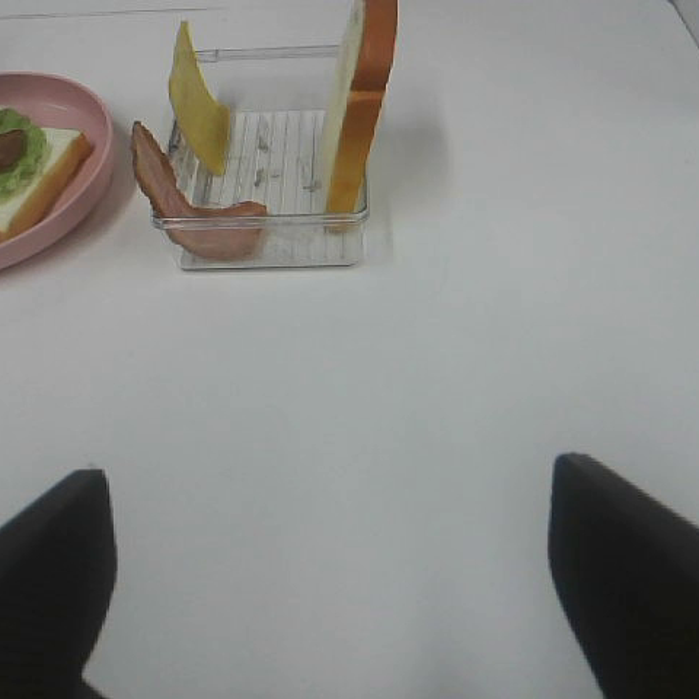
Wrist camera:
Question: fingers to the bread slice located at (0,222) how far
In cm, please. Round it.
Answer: 43

